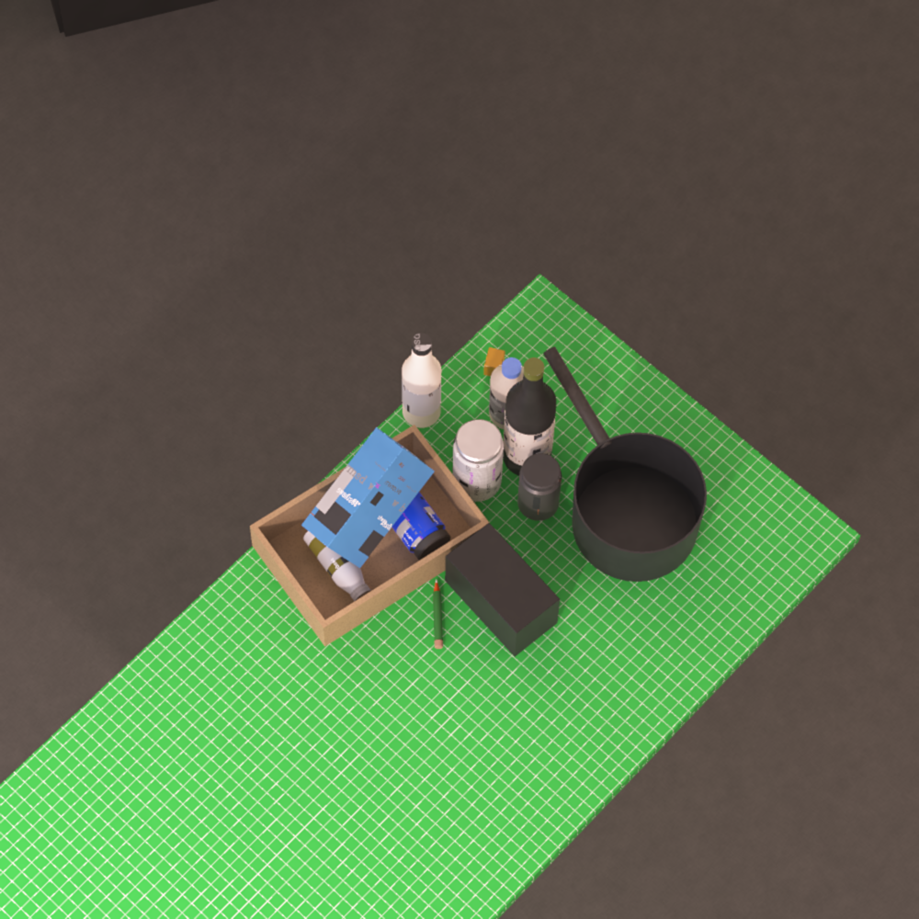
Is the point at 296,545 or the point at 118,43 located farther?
the point at 118,43

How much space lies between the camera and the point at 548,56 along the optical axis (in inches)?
231.01

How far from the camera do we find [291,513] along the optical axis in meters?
4.361

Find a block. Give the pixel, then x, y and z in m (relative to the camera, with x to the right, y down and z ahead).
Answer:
(493, 360), at (0.054, -0.154, 4.498)

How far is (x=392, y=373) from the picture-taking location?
555.5 cm

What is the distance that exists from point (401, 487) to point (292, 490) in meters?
1.197

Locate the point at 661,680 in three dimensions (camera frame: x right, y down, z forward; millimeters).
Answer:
(302, 331, 4309)

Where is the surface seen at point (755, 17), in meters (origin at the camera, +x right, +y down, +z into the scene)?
(0.609, -0.907, 5.914)

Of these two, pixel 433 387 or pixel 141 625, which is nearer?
pixel 433 387

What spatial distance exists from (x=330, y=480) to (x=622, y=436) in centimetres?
44.7

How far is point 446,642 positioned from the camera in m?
4.330

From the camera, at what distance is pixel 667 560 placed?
4.322 meters

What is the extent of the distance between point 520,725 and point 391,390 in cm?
138.8

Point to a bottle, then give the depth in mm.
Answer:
[338, 568], 4331 mm

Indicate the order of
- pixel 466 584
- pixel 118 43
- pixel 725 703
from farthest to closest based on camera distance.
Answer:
pixel 118 43, pixel 725 703, pixel 466 584

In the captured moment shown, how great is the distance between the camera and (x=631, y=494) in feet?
14.547

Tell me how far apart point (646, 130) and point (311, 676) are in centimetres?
188.5

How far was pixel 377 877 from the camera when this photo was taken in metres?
4.174

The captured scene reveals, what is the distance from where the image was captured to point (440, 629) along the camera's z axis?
4.327 metres
